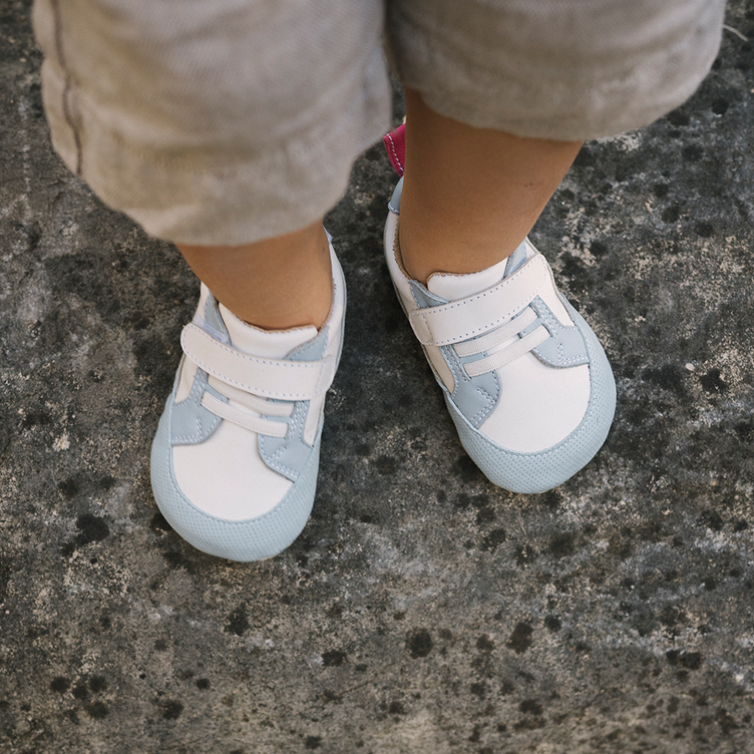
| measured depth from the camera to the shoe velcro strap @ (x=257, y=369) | 29.9cm. |
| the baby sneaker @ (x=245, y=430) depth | 31.2cm. |
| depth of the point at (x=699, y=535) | 33.9cm. |
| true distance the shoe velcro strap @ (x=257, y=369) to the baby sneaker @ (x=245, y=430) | 2.7cm. |
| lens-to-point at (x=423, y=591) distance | 33.5cm. |
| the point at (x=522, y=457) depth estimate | 31.9cm. |
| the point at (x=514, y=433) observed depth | 31.9cm. |
